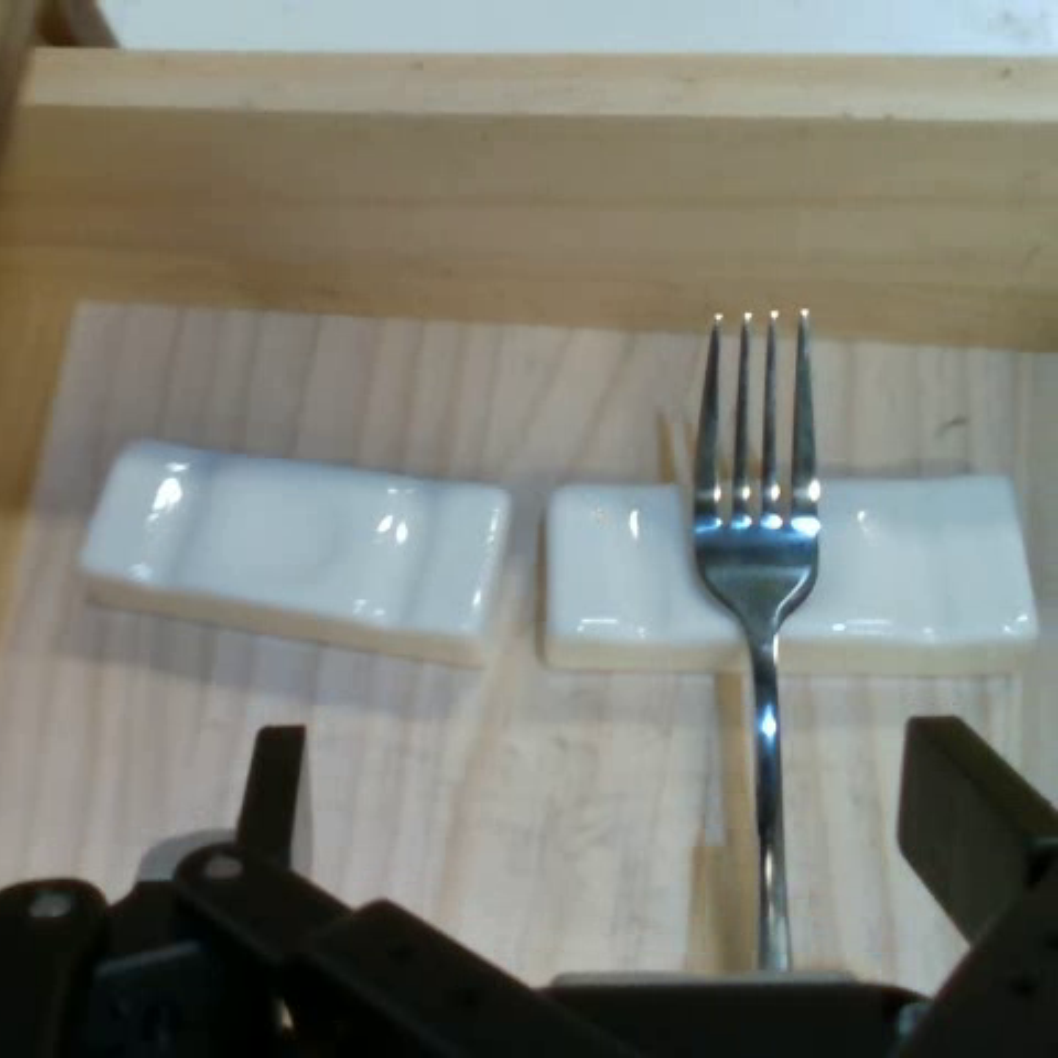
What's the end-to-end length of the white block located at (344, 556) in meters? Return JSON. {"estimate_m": 0.103}
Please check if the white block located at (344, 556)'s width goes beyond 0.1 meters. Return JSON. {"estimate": false}
